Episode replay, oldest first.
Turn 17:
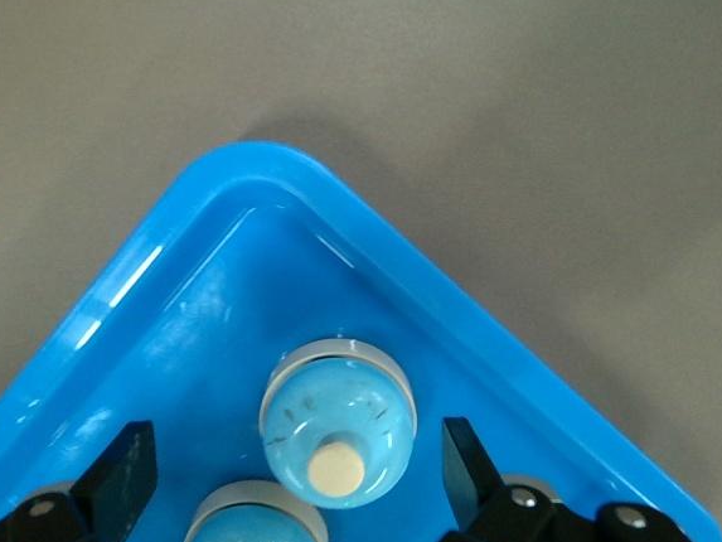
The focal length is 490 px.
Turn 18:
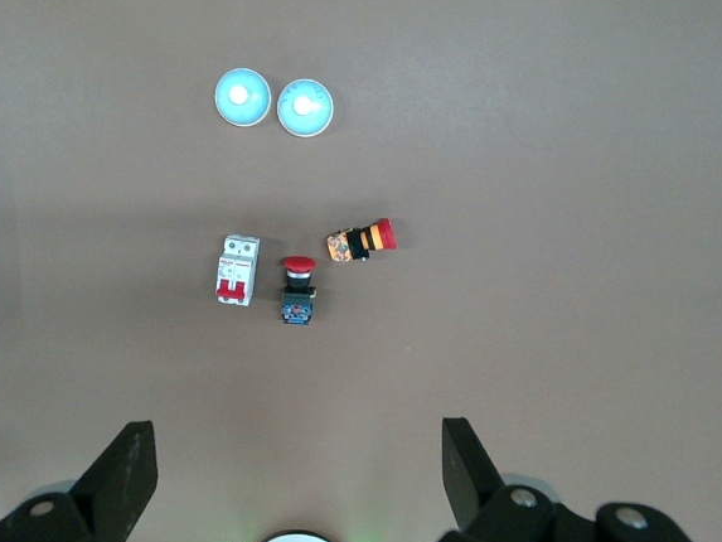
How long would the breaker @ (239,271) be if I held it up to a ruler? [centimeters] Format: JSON {"answer_cm": 7.7}
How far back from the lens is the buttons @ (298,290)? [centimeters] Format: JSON {"answer_cm": 58.6}
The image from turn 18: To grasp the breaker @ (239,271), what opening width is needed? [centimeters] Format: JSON {"answer_cm": 4.0}
